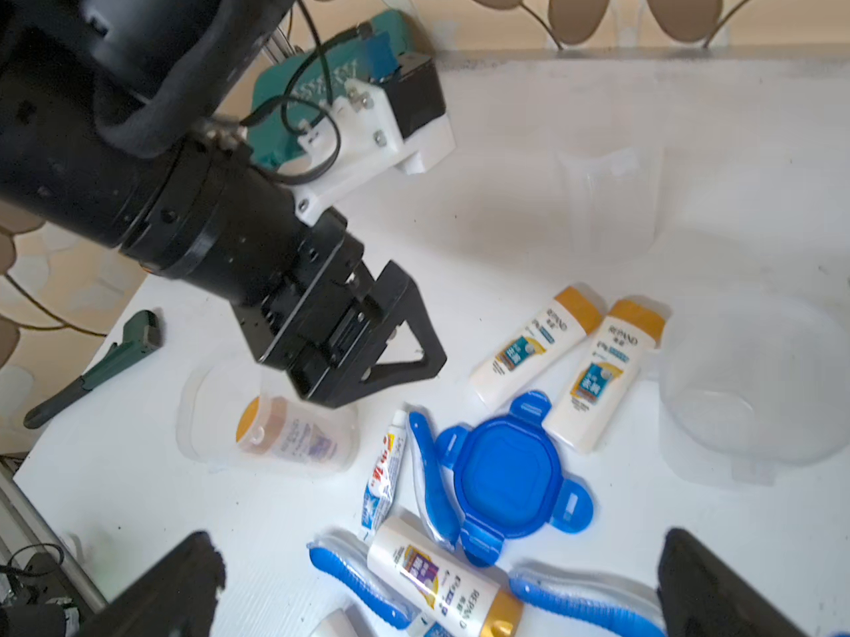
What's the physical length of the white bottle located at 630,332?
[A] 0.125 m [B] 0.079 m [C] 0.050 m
A
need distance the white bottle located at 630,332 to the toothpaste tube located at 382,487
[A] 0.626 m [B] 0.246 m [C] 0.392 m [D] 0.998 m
B
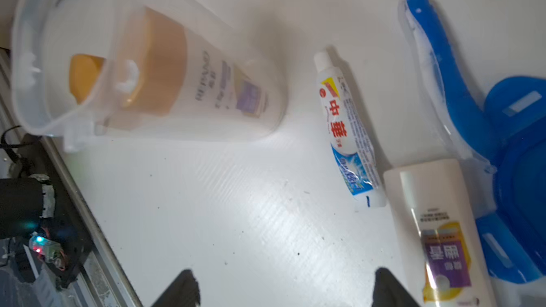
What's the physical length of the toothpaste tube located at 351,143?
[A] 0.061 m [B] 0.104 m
B
